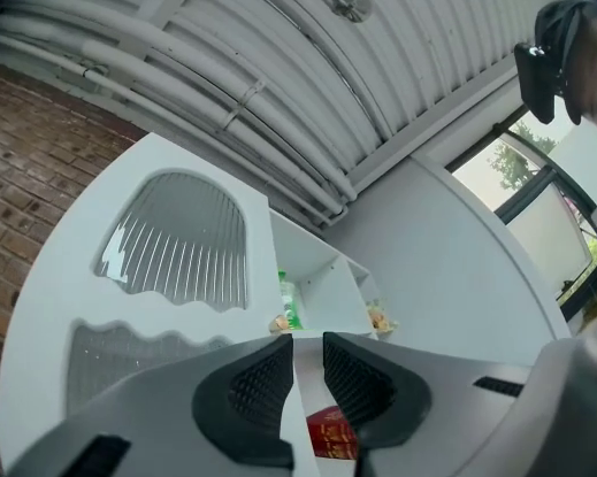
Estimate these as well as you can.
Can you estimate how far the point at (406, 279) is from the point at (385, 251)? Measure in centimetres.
25.8 cm
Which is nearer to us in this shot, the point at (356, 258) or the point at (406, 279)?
The point at (406, 279)
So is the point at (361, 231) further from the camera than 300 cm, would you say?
No
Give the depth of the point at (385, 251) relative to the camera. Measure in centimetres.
116.0 cm
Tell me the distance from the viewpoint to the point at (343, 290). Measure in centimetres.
62.2 cm
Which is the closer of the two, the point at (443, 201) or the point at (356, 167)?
The point at (443, 201)
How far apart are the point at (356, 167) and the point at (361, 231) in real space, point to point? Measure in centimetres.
63.2 cm
